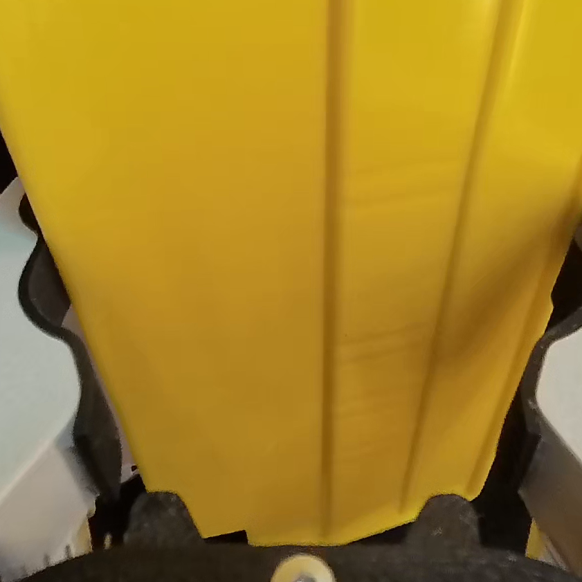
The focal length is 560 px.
(1) How far back from the lens is the spot at <34, 42>?
1) 0.07m 2) 0.14m
Solution: 1)
(2) Depth of the spot at <82, 199> from the viewer?
1) 0.09m 2) 0.04m
Solution: 1)
(3) If I'm looking through this camera, how far away is the spot at <279, 149>?
1) 0.19m 2) 0.09m
Solution: 2)
